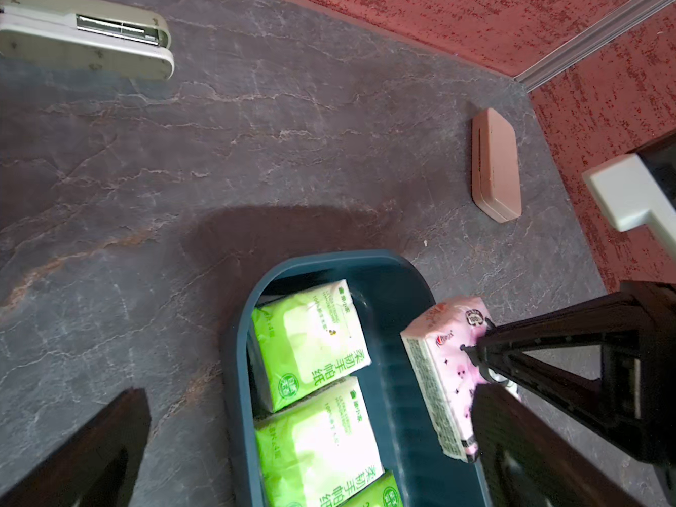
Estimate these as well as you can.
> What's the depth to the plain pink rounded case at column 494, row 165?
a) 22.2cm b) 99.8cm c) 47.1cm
c
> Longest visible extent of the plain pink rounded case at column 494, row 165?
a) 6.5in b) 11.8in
a
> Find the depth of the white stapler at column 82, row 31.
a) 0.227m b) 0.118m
a
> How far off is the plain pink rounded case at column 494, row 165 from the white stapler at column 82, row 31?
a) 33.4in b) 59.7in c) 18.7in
c
